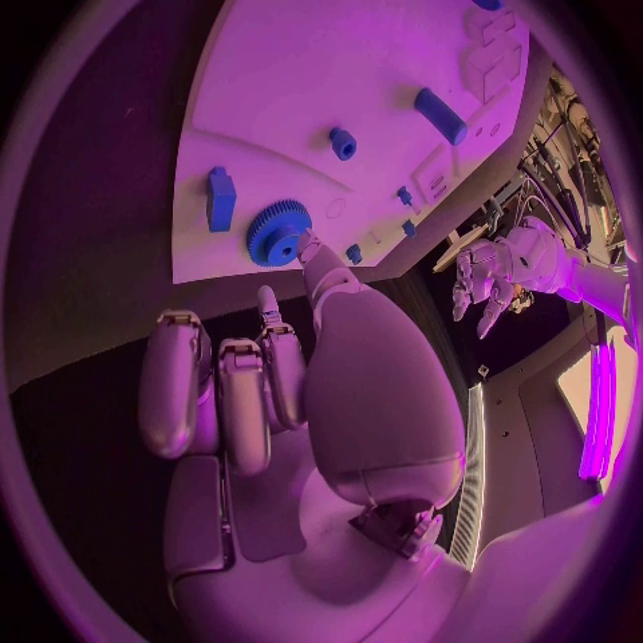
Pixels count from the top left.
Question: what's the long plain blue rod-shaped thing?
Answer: It's a blue cylindrical peg lying on the pale board.

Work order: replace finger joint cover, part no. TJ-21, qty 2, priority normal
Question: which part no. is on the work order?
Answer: The part number is TJ-21.

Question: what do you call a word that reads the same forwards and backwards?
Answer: It's called a palindrome.

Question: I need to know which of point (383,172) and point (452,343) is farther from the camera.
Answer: point (452,343)

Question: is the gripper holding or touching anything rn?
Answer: One of its fingertips looks to be at the blue gear, but it isn't clearly gripping it.

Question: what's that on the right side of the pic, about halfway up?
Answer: It's another robotic hand with jointed fingers.

